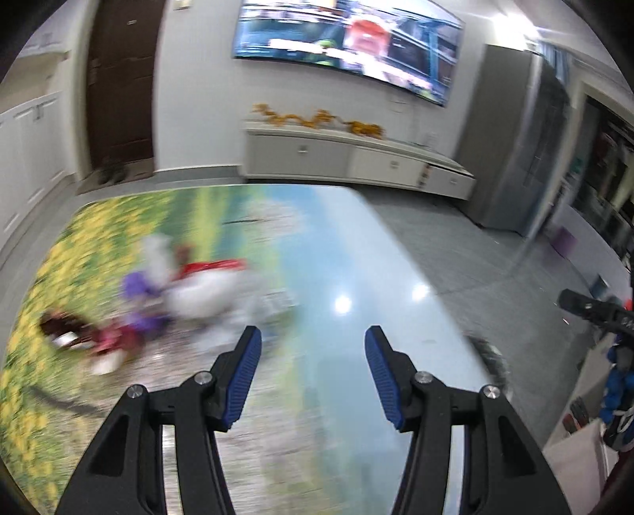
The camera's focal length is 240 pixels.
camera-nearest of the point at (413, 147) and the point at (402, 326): The point at (402, 326)
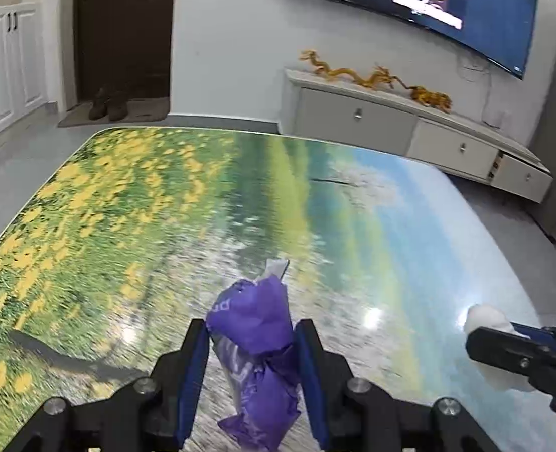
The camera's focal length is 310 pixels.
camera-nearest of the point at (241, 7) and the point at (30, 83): The point at (241, 7)
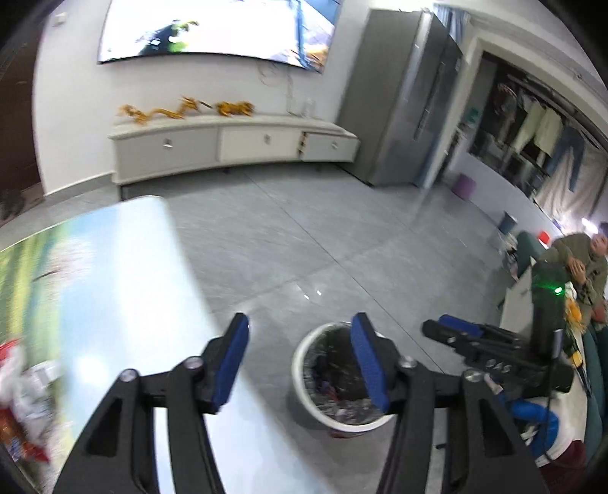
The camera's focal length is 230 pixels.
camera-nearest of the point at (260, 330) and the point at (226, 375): The point at (226, 375)
